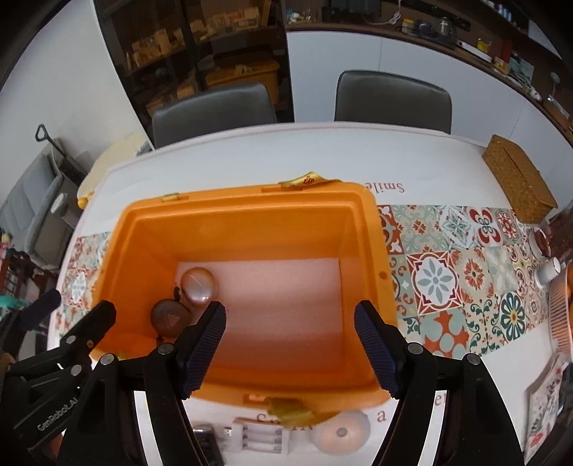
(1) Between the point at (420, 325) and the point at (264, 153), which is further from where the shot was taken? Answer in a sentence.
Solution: Between the point at (264, 153) and the point at (420, 325), the object deeper in the scene is the point at (264, 153).
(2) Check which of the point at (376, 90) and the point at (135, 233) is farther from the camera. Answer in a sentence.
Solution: Comparing how far the point at (376, 90) and the point at (135, 233) are from the camera, the farther is the point at (376, 90).
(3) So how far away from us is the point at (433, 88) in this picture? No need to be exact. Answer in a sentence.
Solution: The distance from the camera to the point at (433, 88) is 42 centimetres.
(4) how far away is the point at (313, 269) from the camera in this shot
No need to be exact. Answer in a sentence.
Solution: The z-distance from the camera to the point at (313, 269) is 30 centimetres.
